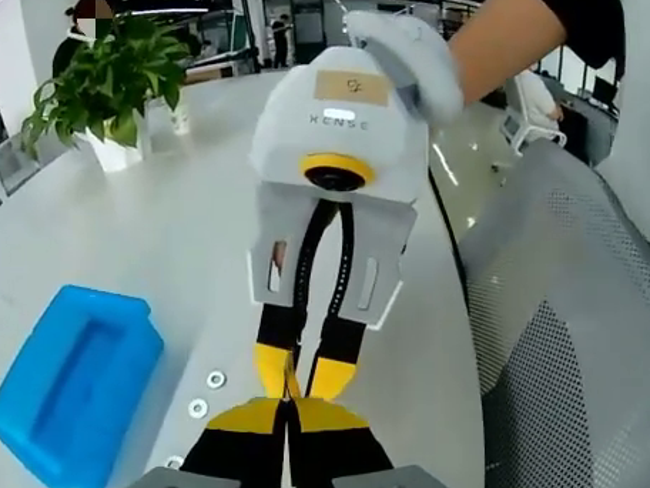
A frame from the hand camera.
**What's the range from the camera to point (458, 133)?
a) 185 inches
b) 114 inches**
b)

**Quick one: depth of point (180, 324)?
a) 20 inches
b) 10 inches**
b)

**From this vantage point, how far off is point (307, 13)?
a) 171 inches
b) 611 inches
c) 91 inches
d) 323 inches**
a)

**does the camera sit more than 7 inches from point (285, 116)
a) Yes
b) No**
b)

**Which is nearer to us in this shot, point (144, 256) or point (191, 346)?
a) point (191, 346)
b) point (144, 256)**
a)

